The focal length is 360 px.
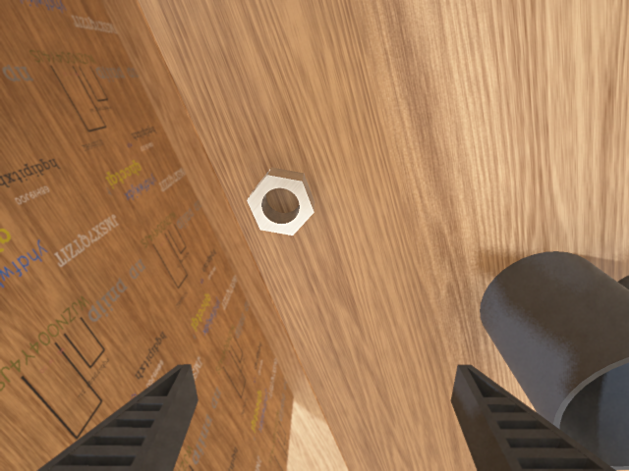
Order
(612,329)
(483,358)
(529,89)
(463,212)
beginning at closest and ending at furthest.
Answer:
1. (612,329)
2. (529,89)
3. (463,212)
4. (483,358)

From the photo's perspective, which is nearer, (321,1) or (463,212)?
(321,1)

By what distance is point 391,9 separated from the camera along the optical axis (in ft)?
0.552

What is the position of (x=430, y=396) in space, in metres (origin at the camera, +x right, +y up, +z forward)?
(0.090, -0.124, 0.274)

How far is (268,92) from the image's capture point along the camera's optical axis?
18.5 cm

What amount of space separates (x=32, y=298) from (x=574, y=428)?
20.64 inches

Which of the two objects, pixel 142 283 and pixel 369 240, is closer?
pixel 369 240

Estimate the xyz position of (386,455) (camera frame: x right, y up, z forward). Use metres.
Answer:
(0.062, -0.189, 0.304)

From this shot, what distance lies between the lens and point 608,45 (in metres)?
0.172

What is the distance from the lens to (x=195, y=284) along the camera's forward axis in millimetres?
784

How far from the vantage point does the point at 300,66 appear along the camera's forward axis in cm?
17.9

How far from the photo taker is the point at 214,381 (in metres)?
0.752

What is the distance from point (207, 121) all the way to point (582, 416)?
0.263 meters

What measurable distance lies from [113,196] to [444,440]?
1.953 ft

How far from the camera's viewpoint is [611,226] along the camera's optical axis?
0.692 feet

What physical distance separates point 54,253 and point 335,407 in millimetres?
416

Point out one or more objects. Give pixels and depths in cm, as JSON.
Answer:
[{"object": "nut", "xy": [278, 218], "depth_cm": 20.4}, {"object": "mug", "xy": [567, 345], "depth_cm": 16.4}]

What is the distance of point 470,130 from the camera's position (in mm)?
190
